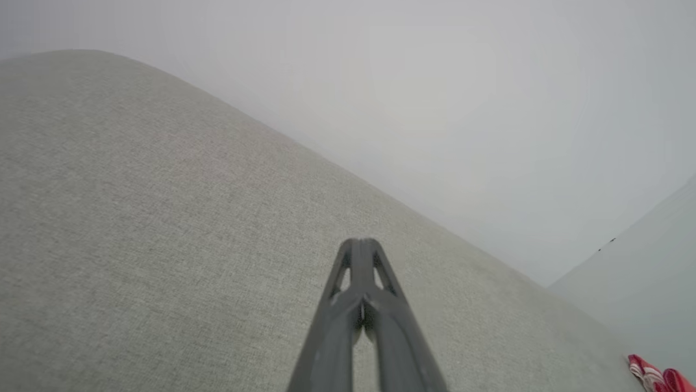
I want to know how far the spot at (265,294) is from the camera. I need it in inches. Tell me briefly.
Estimated at 8.9 inches.
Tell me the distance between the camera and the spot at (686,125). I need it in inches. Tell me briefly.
23.0 inches or so.
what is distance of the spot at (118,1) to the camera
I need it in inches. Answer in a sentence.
It's roughly 20.1 inches from the lens.
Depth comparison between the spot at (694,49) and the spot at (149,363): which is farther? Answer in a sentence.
The spot at (694,49), it's more distant.
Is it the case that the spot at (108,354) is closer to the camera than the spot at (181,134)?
Yep
